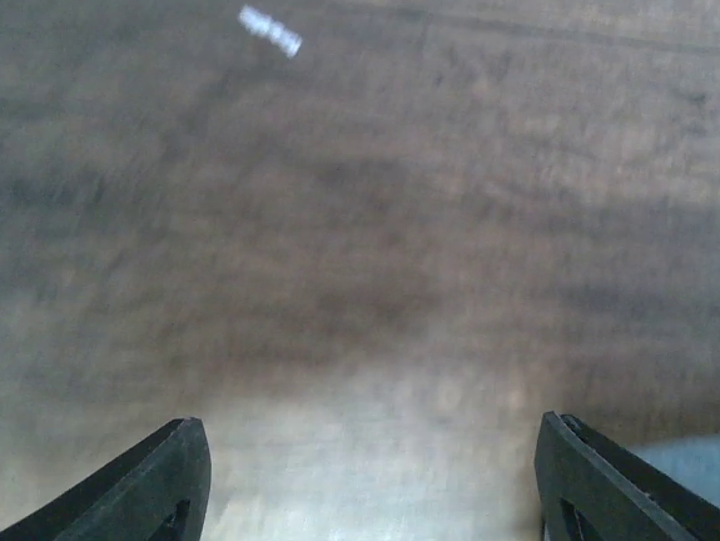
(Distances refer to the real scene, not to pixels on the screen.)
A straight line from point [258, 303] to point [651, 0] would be 5.4 inches long.
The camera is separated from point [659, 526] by 2.2 inches.
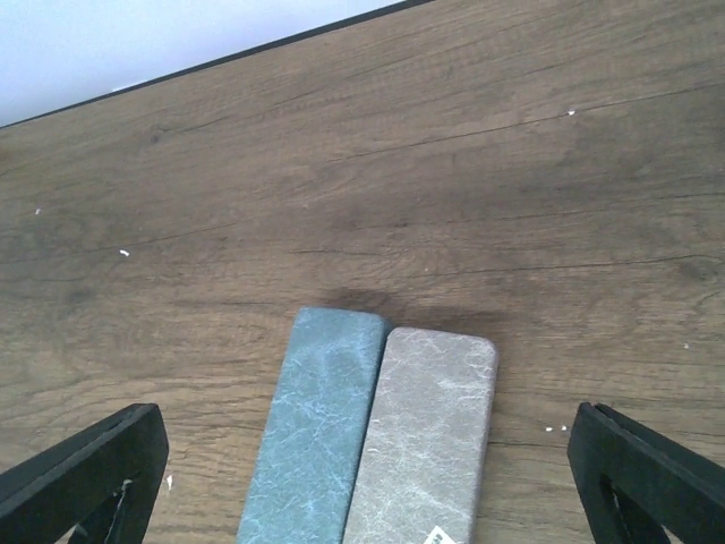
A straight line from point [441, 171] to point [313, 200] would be 4.4 inches long.
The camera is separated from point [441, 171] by 13.7 inches.
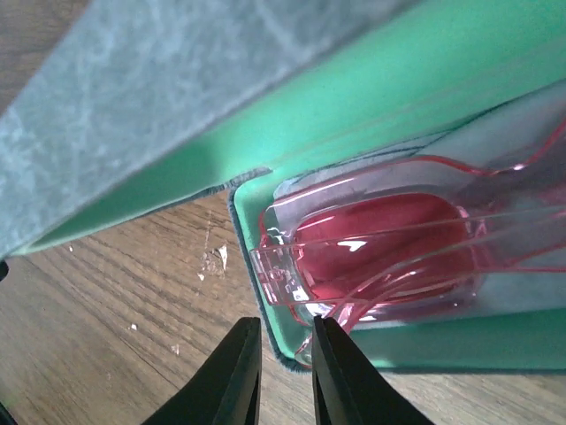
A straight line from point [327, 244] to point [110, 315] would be 6.2 inches long.
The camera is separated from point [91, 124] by 1.3 inches.
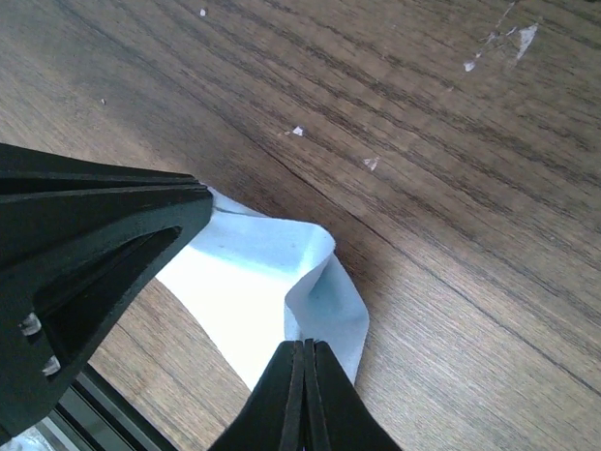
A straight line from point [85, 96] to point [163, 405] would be 7.0 inches long.
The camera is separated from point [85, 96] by 7.8 inches.
